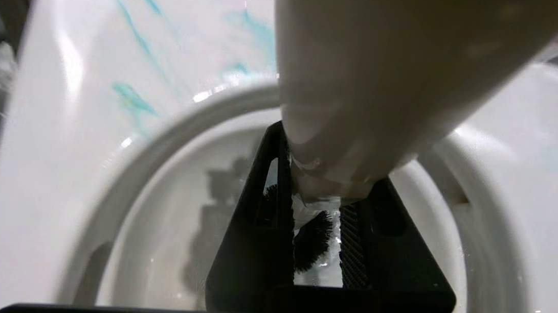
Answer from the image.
(1) The spot at (169, 282) vs the spot at (536, 188): how much deeper into the scene is the first? Reply in plain English.
Solution: From the camera, the spot at (169, 282) is more distant than the spot at (536, 188) by 8.8 centimeters.
(2) How far off is the spot at (443, 147) from whoever took this picture? Reply in plain English.
Solution: From where the picture was taken, the spot at (443, 147) is about 22.6 centimeters away.
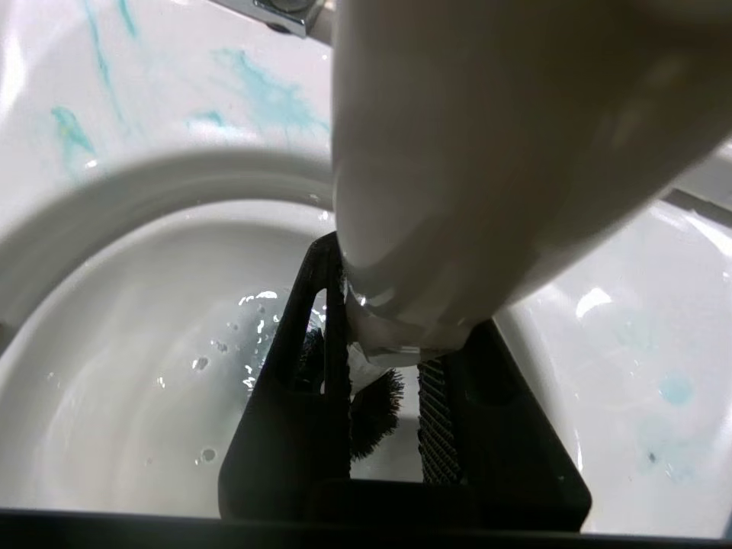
(3) The spot at (144, 258) vs the spot at (188, 149): how much deeper into the scene is the first? Reply in plain English.
Solution: From the camera, the spot at (144, 258) is more distant than the spot at (188, 149) by 6.1 centimeters.
(4) How far off is the spot at (15, 409) from whoever took this picture? Reply in plain English.
Solution: From where the picture was taken, the spot at (15, 409) is about 25.5 centimeters away.
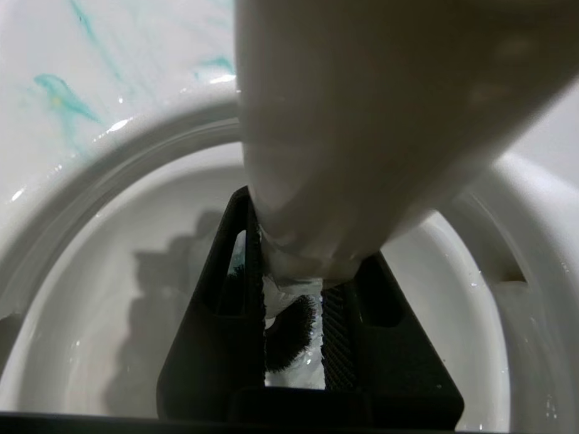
(5) The spot at (541, 352) vs the spot at (33, 327): how much deeper into the scene is the first? Reply in plain English.
Solution: From the camera, the spot at (541, 352) is more distant than the spot at (33, 327) by 3.2 centimeters.
(6) How far off is the spot at (98, 169) from whoever took this picture? Reply in plain English.
Solution: From where the picture was taken, the spot at (98, 169) is about 16.4 centimeters away.
